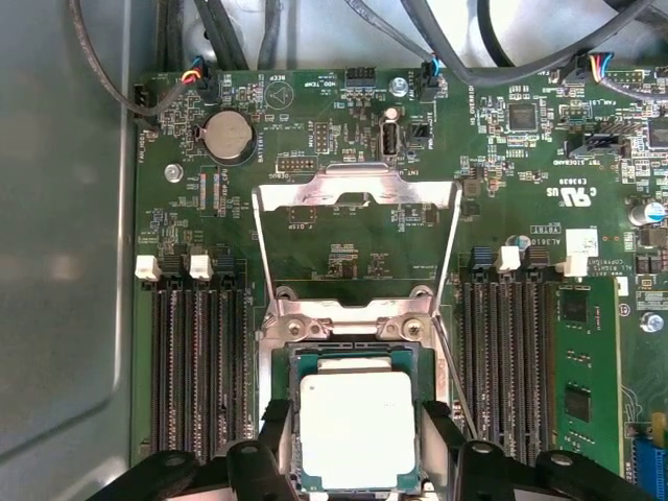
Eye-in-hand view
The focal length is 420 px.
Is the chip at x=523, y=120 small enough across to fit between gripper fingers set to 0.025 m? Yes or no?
Yes.
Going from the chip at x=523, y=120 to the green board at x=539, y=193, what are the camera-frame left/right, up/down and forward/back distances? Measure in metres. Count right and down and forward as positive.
+0.006, +0.031, -0.002
